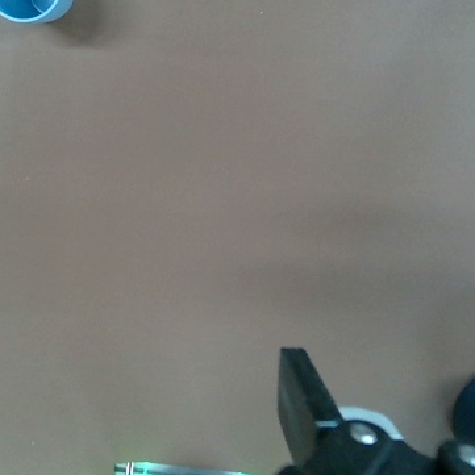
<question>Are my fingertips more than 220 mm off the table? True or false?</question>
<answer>True.</answer>
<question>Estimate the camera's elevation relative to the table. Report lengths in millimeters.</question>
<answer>Roughly 600 mm.</answer>
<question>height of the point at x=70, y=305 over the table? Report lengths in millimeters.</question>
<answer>Roughly 0 mm.</answer>
